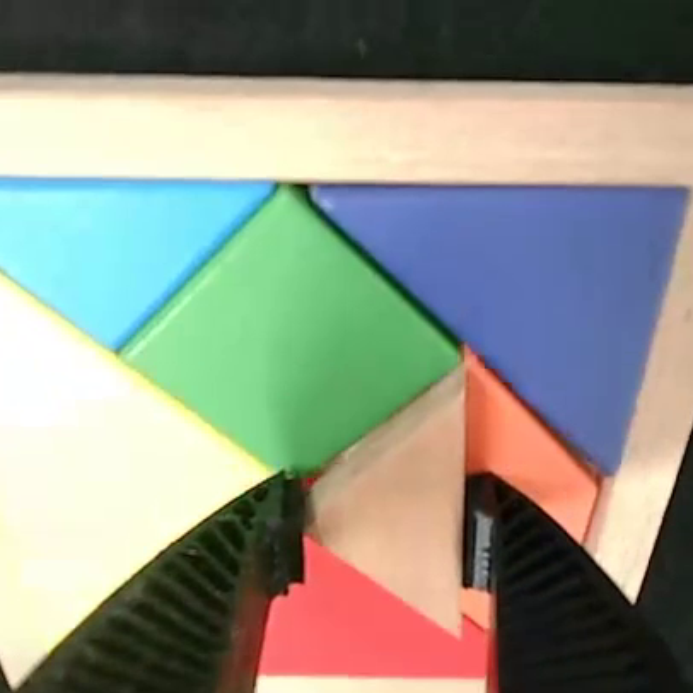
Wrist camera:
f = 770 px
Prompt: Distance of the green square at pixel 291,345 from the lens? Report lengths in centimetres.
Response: 11.5

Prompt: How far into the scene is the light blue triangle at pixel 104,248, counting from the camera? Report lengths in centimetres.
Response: 11.0

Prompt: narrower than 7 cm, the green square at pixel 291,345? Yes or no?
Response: Yes.

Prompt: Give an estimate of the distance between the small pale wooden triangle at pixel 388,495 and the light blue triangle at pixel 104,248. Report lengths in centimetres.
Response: 5.5

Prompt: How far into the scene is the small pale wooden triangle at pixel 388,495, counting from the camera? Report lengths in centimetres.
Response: 12.1

